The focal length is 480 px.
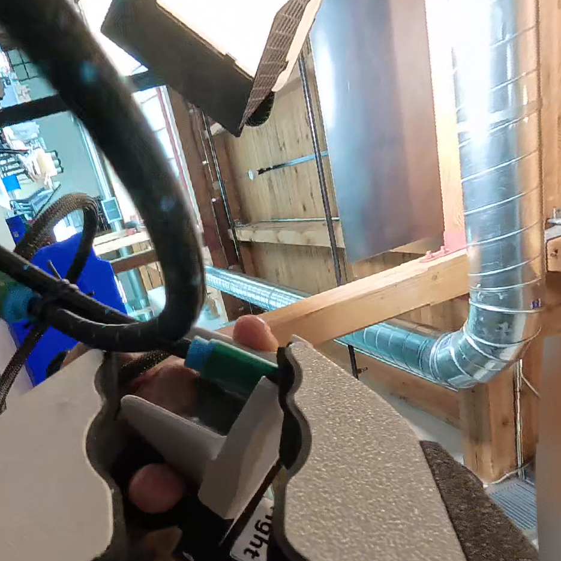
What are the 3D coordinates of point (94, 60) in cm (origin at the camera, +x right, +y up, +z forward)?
(-2.6, 2.8, 6.9)

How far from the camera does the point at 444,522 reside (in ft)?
0.244

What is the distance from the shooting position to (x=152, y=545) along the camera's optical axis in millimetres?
209

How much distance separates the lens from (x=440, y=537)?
0.233ft

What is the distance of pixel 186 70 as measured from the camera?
712mm

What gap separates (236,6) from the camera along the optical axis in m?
0.622

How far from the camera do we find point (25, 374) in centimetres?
38.8

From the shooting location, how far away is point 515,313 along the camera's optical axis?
2.044 metres

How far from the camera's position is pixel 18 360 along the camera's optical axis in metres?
0.215

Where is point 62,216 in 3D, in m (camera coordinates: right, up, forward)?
(-0.091, 0.024, 0.196)

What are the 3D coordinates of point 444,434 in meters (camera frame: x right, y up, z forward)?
(1.053, -1.059, 3.257)

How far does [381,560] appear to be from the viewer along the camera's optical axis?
0.066 meters
